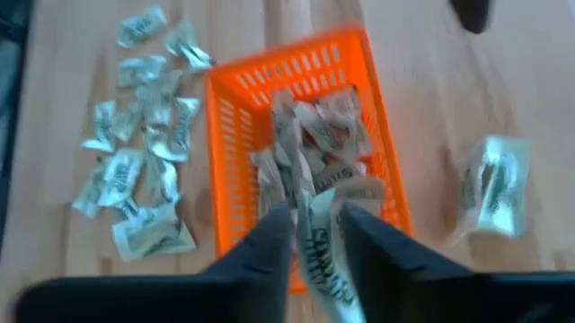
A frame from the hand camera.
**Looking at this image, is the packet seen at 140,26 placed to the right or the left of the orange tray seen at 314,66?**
left

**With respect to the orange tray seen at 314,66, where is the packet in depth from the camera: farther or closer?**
farther

